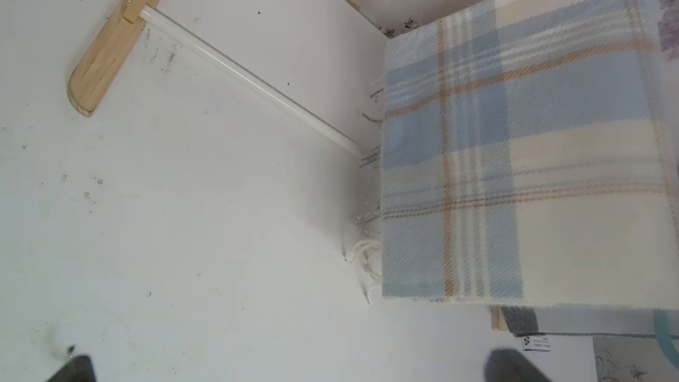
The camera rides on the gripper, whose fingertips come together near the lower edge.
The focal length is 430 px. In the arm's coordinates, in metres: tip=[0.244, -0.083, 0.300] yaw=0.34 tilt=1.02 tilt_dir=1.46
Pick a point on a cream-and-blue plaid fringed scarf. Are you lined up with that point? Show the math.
Cream-and-blue plaid fringed scarf: at (534, 203)
Spot straight below the gripper: (63, 338)
Offset right in the image ≈ 0.259 m
Offset up in the image ≈ 0.084 m
Image right, in the arm's axes = (cos(yaw), sin(yaw)) = (cos(0.34), sin(0.34)) = (0.943, 0.333)
Image up, in the arm's axes = (-sin(yaw), cos(yaw)) = (-0.333, 0.943)
Move = offset right · image right + offset up · image up = 0.259 · (0.943, 0.333) + 0.084 · (-0.333, 0.943) = (0.216, 0.165) m
Target = tip + move = (0.244, -0.083) + (0.216, 0.165) = (0.460, 0.082) m
Length of the move = √(0.216² + 0.165²) = 0.272 m
Lined up (within 0.02 m)? 0.272 ≥ 0.02, so no
